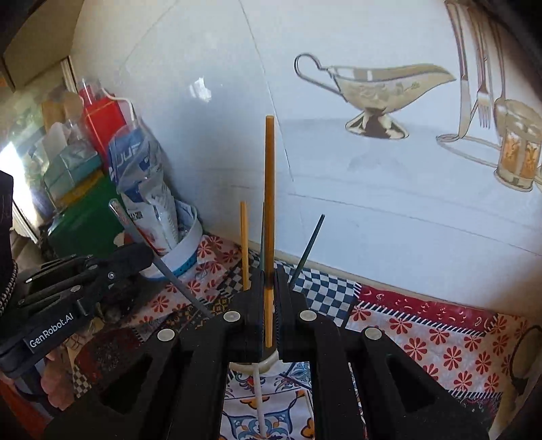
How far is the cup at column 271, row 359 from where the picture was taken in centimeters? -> 18.3
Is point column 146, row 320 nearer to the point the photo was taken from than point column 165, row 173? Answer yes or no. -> Yes
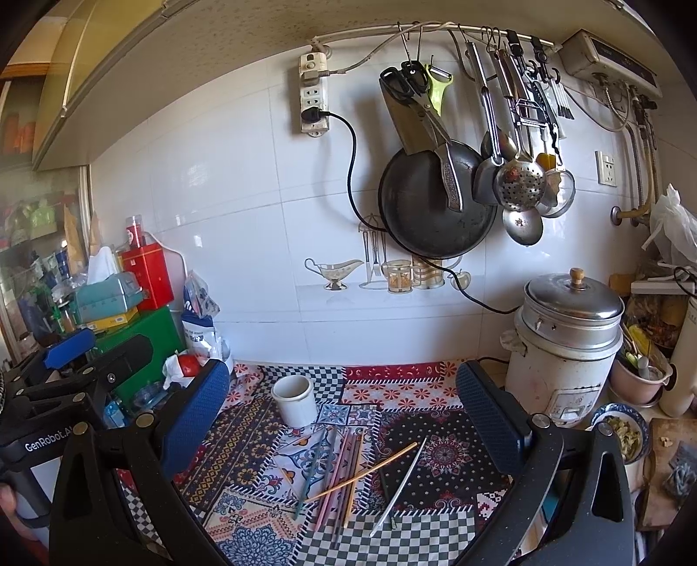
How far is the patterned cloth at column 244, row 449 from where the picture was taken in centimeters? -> 47.1
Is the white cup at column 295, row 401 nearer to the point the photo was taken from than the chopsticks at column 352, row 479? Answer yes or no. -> No
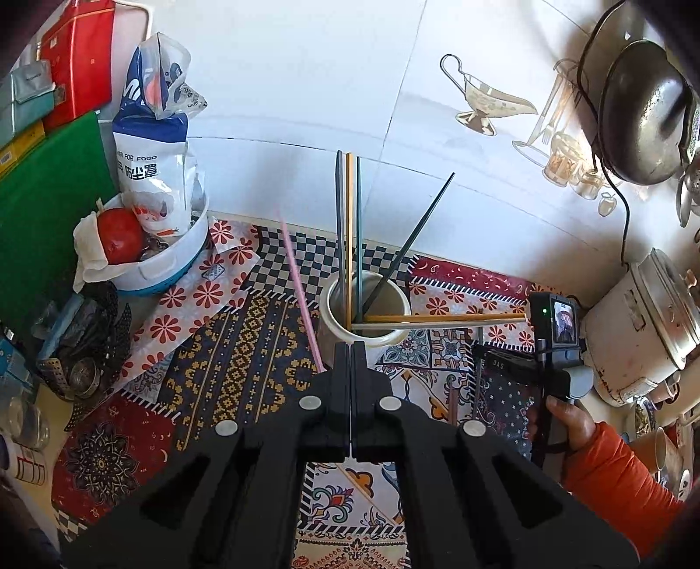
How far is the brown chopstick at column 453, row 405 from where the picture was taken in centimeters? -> 29.3
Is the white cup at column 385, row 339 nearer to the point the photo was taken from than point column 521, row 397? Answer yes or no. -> Yes
